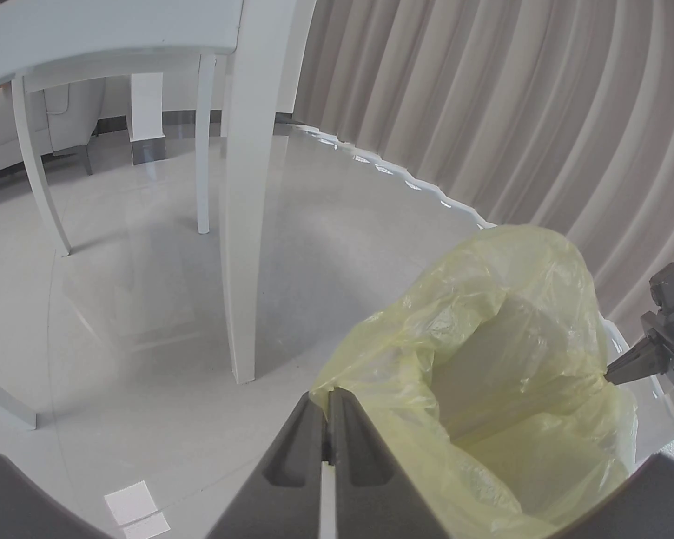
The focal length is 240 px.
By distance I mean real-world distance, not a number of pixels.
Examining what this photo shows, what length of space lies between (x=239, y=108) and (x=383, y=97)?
1.526 meters

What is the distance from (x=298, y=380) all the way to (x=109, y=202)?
0.716 meters

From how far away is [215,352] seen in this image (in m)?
0.324

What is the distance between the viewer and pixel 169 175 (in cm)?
69.2

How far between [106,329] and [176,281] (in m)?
0.153

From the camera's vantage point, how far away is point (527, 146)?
2.739 feet

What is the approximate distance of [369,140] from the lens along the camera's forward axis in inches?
55.90

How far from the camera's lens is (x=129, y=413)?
0.216 meters

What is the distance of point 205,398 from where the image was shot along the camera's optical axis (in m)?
0.271

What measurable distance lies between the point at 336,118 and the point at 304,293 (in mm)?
1545

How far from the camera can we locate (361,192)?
3.153 ft

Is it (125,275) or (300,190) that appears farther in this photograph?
(300,190)

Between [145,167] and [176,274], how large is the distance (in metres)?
0.638

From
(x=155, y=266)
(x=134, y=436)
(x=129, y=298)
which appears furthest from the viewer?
(x=155, y=266)

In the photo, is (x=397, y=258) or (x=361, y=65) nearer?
(x=397, y=258)

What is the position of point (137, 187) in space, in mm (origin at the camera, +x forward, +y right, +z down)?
(592, -628, -259)

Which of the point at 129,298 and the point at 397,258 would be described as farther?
the point at 397,258

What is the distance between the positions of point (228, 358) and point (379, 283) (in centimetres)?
35.8

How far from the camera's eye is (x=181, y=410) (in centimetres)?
24.8

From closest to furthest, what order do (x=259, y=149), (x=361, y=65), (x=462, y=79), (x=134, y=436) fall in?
(x=259, y=149), (x=134, y=436), (x=462, y=79), (x=361, y=65)

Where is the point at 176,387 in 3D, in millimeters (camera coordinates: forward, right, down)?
(267, -216, 162)

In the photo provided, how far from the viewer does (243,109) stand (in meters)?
0.103

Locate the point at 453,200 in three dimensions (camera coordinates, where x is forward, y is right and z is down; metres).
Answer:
(1.186, 0.622, -0.365)
